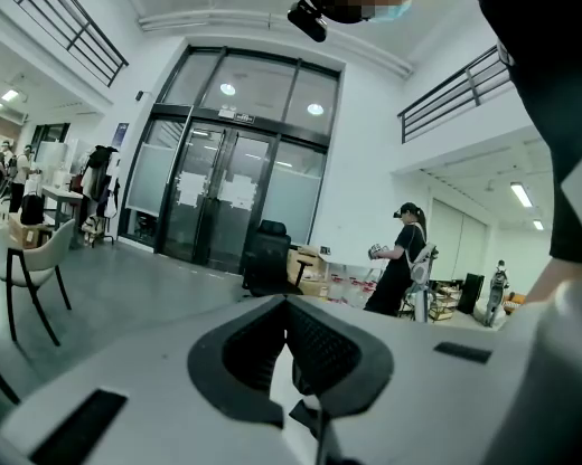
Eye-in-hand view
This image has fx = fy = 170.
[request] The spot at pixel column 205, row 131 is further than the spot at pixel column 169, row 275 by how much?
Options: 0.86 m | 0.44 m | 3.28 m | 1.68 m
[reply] 0.44 m
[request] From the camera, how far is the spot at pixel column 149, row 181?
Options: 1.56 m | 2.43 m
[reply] 2.43 m
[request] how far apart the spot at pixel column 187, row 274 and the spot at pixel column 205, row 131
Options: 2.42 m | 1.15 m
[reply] 2.42 m
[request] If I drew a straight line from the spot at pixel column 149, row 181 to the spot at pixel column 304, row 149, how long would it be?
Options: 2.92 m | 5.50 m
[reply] 2.92 m
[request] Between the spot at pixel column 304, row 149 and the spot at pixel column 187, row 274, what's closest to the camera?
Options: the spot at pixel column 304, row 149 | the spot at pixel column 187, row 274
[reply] the spot at pixel column 187, row 274
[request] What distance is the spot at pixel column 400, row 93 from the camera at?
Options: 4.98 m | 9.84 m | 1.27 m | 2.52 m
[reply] 2.52 m
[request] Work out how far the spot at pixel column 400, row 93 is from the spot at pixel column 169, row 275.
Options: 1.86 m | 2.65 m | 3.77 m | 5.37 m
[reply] 5.37 m
